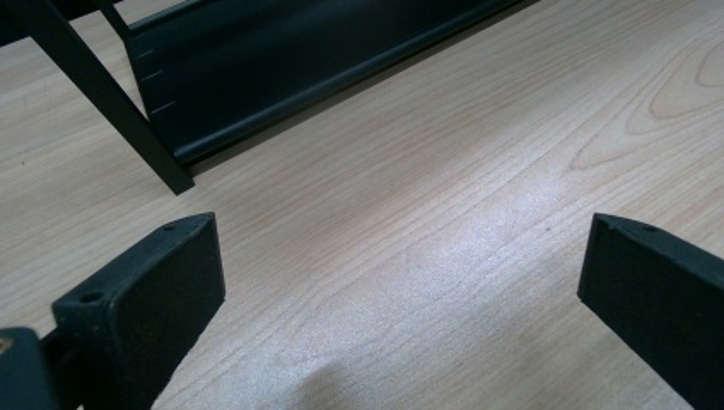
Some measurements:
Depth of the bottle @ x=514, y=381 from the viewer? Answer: I can't find the bottle in this picture.
Has the table @ x=477, y=248 got more than 0.2 m of space between it and the camera? Yes or no? Answer: No.
Give the depth of the surface at x=477, y=328 relative to the camera. Answer: Maybe 0.121 m.
Which is closest to the camera between the surface at x=330, y=180 and the surface at x=591, y=202? Answer: The surface at x=591, y=202 is nearer the lens.
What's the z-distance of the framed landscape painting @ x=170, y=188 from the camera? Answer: I can't see the framed landscape painting here.
